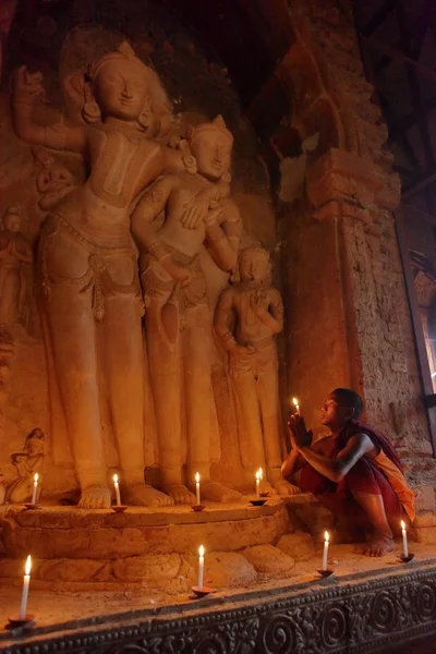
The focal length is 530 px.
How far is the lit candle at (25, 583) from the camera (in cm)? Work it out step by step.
Opposite edges: (29, 554), (22, 620)
Real span ≈ 26.2 cm
Span in the image = √((29 - 22)² + (620 - 554)²) = 66 px
Distance from the camera = focal length · real span / span in the image = 530 · 26.2 / 66 = 210.4 cm
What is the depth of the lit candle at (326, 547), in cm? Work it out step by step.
Opposite edges: (326, 530), (324, 570)
Real span ≈ 21.0 cm
Span in the image = √((326 - 324)² + (570 - 530)²) = 40 px
Distance from the camera = focal length · real span / span in the image = 530 · 21.0 / 40 = 278.2 cm
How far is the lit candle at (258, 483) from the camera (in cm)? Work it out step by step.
Opposite edges: (258, 469), (258, 496)
Real span ≈ 18.8 cm
Span in the image = 496 - 469 = 27 px
Distance from the camera = focal length · real span / span in the image = 530 · 18.8 / 27 = 369.0 cm
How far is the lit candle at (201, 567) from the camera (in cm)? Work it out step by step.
Opposite edges: (201, 544), (200, 590)
Real span ≈ 20.6 cm
Span in the image = √((201 - 200)² + (590 - 544)²) = 46 px
Distance from the camera = focal length · real span / span in the image = 530 · 20.6 / 46 = 237.3 cm
